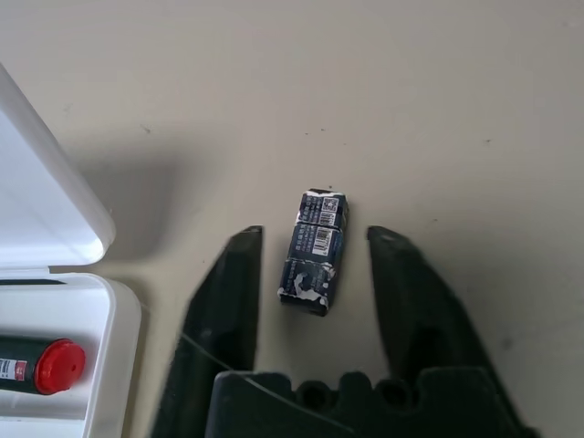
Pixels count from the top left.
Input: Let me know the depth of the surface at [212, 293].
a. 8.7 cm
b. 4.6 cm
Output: a. 8.7 cm
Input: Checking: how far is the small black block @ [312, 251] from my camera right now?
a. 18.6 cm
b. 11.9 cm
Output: b. 11.9 cm
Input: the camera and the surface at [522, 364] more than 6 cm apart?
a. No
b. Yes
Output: b. Yes
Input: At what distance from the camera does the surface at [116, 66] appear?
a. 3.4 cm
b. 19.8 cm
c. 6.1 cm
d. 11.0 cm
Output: b. 19.8 cm
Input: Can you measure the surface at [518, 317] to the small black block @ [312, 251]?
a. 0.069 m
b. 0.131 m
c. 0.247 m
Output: a. 0.069 m
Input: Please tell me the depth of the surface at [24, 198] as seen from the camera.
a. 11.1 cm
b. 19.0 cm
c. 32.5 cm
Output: a. 11.1 cm
